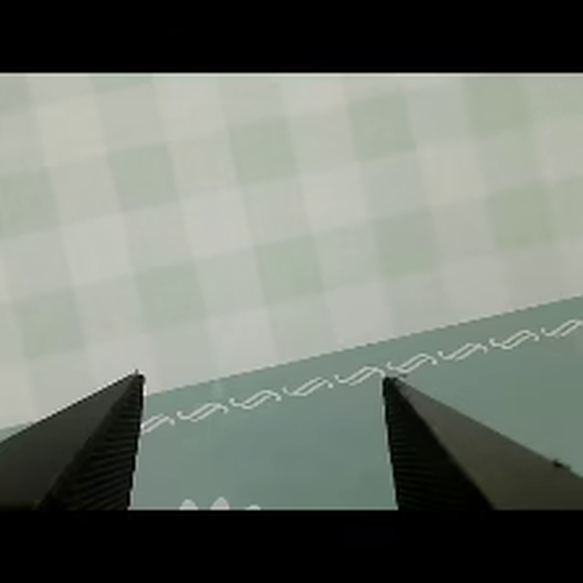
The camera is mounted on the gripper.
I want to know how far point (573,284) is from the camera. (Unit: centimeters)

It's 40.5 cm away.

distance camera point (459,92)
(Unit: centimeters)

I'd estimate 40.3 cm.

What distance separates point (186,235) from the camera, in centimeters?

About 39.6 cm from the camera.

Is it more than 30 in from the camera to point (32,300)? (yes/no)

No

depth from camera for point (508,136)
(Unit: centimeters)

40.4 cm.

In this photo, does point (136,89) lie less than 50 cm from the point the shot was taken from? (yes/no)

Yes

